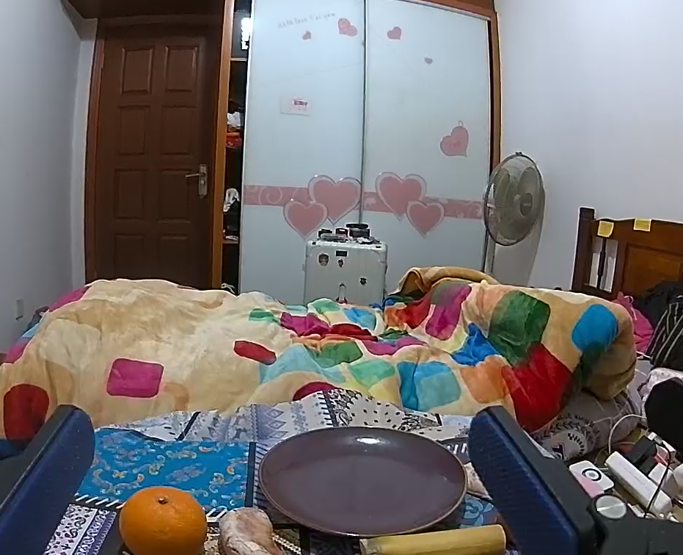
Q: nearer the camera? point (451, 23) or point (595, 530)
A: Point (595, 530).
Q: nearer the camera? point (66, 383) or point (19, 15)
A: Point (66, 383).
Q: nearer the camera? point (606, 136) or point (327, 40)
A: Point (606, 136).
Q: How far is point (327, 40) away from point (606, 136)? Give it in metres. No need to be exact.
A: 1.5 metres.
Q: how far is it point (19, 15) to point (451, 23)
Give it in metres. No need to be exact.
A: 2.3 metres.
